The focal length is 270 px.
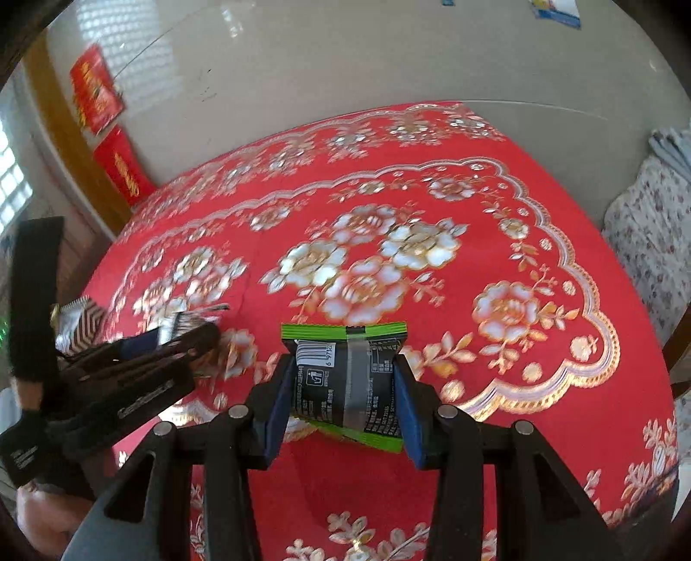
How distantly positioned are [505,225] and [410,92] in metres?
0.446

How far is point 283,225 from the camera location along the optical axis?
0.269 m

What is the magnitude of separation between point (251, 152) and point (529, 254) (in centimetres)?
51.8

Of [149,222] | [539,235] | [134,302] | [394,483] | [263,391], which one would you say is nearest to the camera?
[263,391]

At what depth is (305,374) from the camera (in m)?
0.104

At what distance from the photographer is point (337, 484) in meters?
0.116

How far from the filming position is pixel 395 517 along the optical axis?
0.098m

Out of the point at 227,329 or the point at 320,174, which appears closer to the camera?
the point at 227,329

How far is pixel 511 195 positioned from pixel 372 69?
423 mm

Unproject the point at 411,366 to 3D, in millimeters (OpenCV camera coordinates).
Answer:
(41, 44, 148)

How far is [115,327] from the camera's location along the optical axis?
0.252m

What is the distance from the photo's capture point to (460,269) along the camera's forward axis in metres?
0.180

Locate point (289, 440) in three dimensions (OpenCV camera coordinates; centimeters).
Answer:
(-3.1, 8.8, 13.8)

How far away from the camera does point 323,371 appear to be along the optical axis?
4.11 inches

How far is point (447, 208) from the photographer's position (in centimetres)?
22.2

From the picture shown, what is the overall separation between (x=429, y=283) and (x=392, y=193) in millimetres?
122

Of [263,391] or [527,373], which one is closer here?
[263,391]
